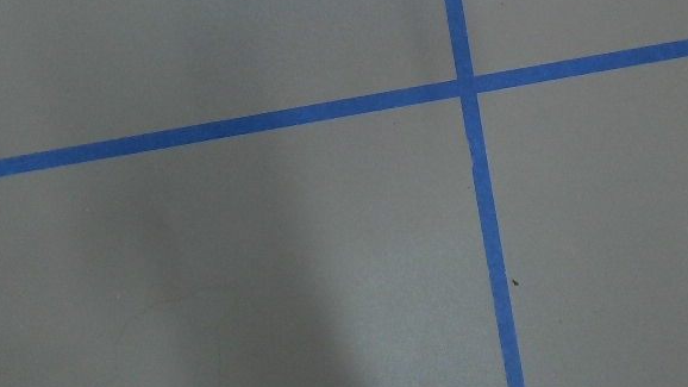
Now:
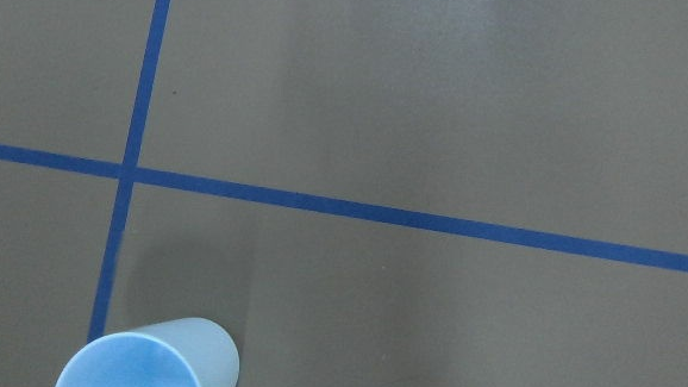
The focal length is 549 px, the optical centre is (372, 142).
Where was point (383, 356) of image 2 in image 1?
[120, 294]
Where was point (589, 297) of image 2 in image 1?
[298, 165]
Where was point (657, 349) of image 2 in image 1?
[377, 191]
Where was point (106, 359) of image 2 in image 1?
out of view
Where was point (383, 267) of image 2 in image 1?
[87, 208]
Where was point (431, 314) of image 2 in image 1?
[151, 238]
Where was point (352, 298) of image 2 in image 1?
[67, 250]
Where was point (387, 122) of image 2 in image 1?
[35, 59]
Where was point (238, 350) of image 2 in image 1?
out of view
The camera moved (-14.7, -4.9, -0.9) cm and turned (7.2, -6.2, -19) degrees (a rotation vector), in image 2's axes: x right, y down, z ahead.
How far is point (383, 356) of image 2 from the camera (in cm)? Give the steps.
Match in image 1: (120, 294)
Lens distortion: small
Corrected for the turn = (120, 294) rotated by (-7.2, 6.2, 19) degrees = (135, 280)
Disparity in x = 135 - 383 = -248 px
Pixels from centre = 135 - 372 = -237 px
Depth = (focal length · move right - pixels from centre · move ahead) / disparity = (549 · (-14.7) - (-237) · (-0.9)) / (-248) = (-8070.3 - 213.3) / (-248) = -8283.6 / (-248) = 33.4 cm
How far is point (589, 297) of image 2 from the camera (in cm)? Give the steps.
Match in image 1: (298, 165)
Lens distortion: small
Corrected for the turn = (298, 165) rotated by (-7.2, 6.2, 19) degrees = (342, 217)
Disparity in x = 342 - 589 = -247 px
Pixels from centre = 342 - 372 = -30 px
Depth = (focal length · move right - pixels from centre · move ahead) / disparity = (549 · (-14.7) - (-30) · (-0.9)) / (-247) = (-8070.3 - 27) / (-247) = -8097.3 / (-247) = 32.8 cm
